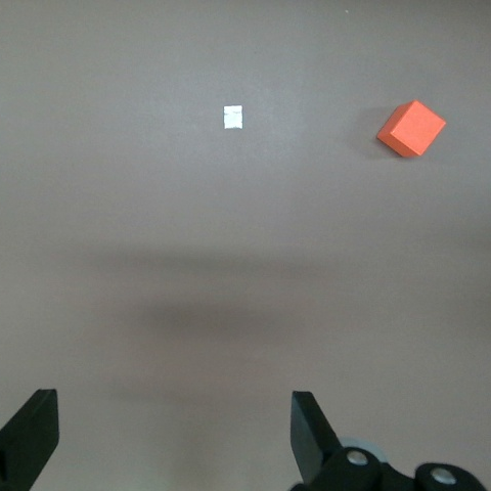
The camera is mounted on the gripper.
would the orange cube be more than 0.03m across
Yes.
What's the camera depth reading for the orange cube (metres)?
0.484m, roughly.
